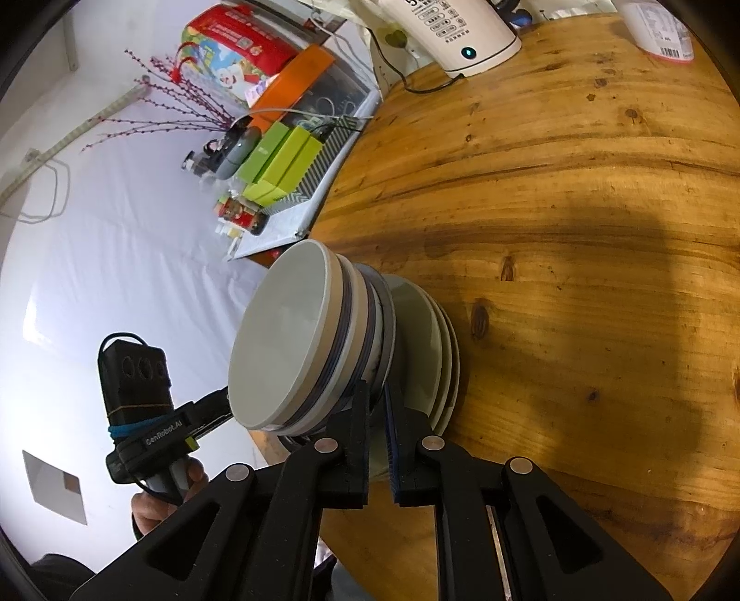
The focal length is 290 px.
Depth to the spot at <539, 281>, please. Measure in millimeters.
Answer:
148 millimeters
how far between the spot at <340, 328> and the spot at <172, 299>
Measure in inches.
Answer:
44.2 inches
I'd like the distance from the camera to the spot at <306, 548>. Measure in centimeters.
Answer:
4.2 centimeters
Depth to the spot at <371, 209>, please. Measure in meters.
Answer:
0.324 meters
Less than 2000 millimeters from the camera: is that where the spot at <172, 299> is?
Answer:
yes
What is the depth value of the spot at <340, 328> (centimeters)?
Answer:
11.8 centimeters
